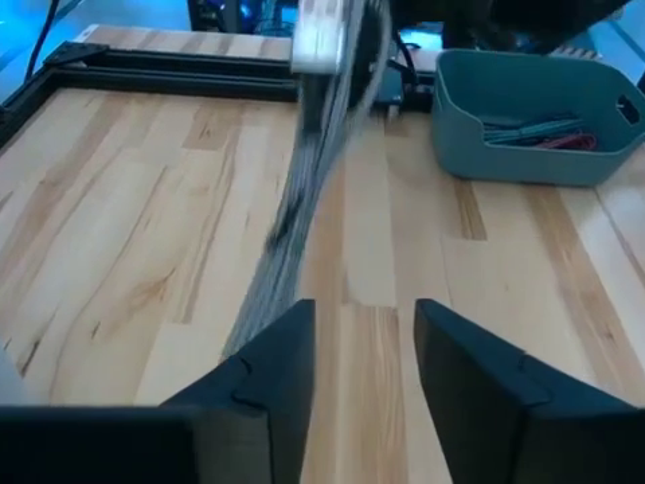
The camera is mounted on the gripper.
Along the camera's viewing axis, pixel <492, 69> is 48.7 cm out.
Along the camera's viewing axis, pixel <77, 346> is 30.7 cm out.
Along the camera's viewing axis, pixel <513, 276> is 36.6 cm out.
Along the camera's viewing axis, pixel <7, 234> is 37.7 cm out.
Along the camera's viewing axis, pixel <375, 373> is 30.1 cm out.
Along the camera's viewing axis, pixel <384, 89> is 52.6 cm out.
